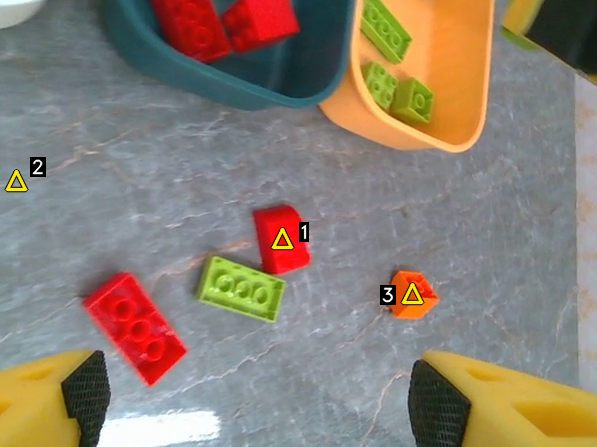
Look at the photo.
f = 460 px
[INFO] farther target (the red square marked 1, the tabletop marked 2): The red square.
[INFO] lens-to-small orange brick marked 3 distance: 0.39 m.
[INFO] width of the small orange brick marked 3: 0.04 m.
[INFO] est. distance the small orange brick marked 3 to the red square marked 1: 0.14 m.
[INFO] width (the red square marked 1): 0.04 m.
